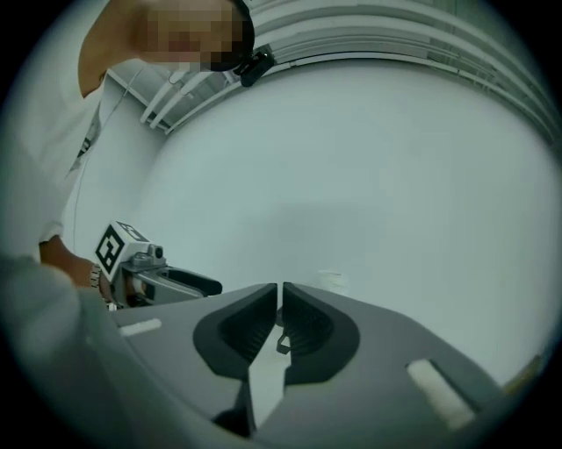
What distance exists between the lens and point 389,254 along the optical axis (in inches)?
9.45

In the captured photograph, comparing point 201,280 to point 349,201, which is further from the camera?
point 349,201

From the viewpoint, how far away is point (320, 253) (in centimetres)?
30.1

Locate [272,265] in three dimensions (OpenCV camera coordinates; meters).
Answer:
(-0.024, 0.111, 0.336)

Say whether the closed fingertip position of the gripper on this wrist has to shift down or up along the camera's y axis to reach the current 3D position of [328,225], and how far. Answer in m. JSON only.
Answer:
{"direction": "up", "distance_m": 0.046}

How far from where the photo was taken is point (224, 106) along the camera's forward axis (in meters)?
0.87

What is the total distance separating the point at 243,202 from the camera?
43.7 cm

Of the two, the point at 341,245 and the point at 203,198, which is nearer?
the point at 341,245

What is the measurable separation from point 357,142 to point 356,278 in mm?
393

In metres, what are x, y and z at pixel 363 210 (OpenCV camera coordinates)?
(0.196, -0.031, 0.291)

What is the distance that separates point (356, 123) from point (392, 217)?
359 millimetres

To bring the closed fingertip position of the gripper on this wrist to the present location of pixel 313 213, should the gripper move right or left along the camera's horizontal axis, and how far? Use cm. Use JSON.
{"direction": "right", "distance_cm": 9.0}

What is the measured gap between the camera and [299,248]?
0.32m

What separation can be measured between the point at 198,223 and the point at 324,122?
0.64m

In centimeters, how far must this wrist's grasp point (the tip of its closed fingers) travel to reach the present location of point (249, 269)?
27.4

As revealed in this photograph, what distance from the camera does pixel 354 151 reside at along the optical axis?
0.34m

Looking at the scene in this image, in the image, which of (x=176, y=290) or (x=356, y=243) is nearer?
(x=176, y=290)

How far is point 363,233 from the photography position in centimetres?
27.6

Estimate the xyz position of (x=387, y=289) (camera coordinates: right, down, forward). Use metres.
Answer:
(0.225, 0.143, 0.221)

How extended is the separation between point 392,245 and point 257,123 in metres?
0.73

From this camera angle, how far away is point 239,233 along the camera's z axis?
0.41 m

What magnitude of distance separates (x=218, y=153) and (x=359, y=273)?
2.566 feet

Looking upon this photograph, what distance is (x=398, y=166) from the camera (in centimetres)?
28.0

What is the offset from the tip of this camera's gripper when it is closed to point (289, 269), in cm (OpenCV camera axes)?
(2.5, 6.3, 21.0)

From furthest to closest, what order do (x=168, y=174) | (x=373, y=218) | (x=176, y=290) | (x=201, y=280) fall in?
1. (x=168, y=174)
2. (x=373, y=218)
3. (x=201, y=280)
4. (x=176, y=290)

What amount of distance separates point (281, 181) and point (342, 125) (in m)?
0.31

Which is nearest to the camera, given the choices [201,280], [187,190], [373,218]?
[201,280]
